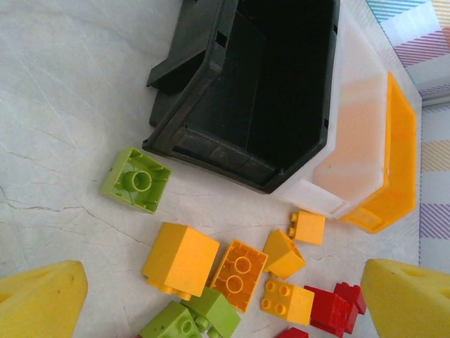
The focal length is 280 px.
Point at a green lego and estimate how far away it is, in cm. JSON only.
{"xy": [135, 182], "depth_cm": 17.6}
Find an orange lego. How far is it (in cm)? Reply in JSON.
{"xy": [286, 301], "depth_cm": 25.2}
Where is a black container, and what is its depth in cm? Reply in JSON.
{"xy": [242, 80], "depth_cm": 26.6}
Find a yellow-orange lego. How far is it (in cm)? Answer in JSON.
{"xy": [238, 274], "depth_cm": 22.2}
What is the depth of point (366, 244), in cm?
44.1
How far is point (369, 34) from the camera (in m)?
0.502
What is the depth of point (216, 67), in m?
0.142
